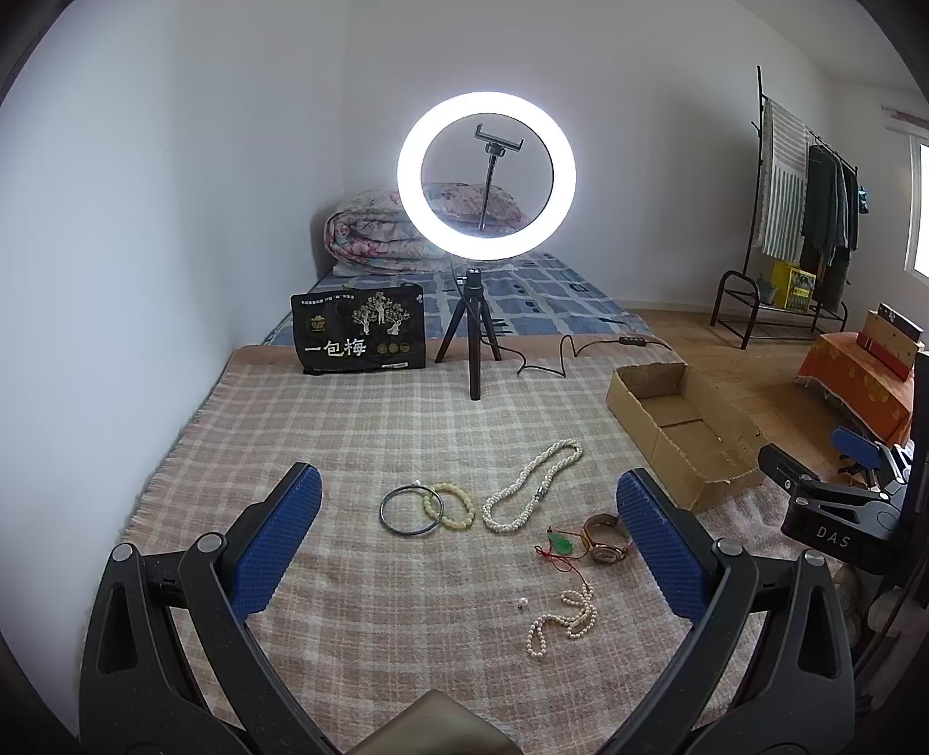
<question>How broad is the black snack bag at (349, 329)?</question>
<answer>15 cm</answer>
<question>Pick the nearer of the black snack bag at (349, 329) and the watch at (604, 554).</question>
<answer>the watch</answer>
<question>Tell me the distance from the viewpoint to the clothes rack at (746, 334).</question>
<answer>153 cm</answer>
